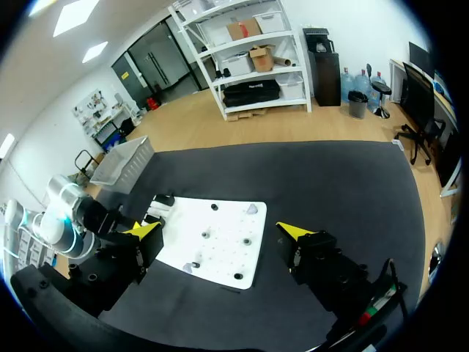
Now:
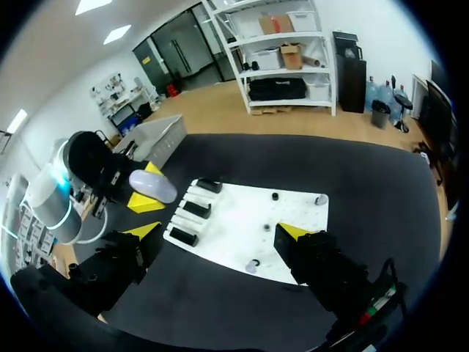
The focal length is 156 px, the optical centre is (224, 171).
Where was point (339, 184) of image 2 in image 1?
[281, 189]
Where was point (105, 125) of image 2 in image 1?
[89, 144]
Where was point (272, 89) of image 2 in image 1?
[245, 93]
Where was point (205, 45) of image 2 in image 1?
[180, 55]
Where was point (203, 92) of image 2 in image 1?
[182, 103]
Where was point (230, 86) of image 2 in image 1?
[207, 95]
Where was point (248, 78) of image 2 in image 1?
[222, 85]
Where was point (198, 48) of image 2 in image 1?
[175, 59]
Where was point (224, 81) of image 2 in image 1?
[201, 90]
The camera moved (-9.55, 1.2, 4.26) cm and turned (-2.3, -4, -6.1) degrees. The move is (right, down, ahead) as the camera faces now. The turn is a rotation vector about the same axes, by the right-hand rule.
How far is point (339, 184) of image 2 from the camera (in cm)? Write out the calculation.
In image 1: (281, 189)
Lens distortion: too large to triangulate
Estimated depth ≈ 23.8 cm
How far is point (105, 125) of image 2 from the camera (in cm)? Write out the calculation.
In image 1: (89, 144)
Lens distortion: too large to triangulate
Estimated depth ≈ 290.4 cm
